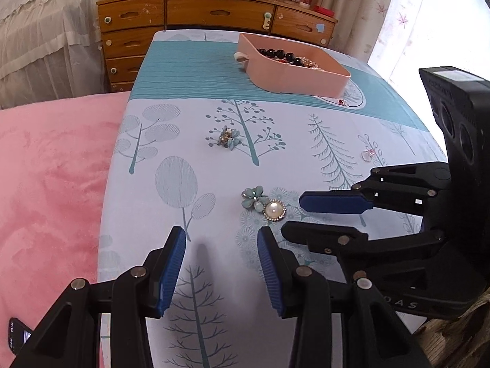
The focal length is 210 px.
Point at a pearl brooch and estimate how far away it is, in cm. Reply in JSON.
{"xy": [274, 210], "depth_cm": 18.8}
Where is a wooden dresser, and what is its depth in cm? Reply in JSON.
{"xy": [214, 14], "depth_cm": 85.8}
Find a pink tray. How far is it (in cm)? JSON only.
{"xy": [296, 76], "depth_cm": 29.4}
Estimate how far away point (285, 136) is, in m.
0.256
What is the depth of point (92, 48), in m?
0.909
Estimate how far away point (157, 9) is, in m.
0.792
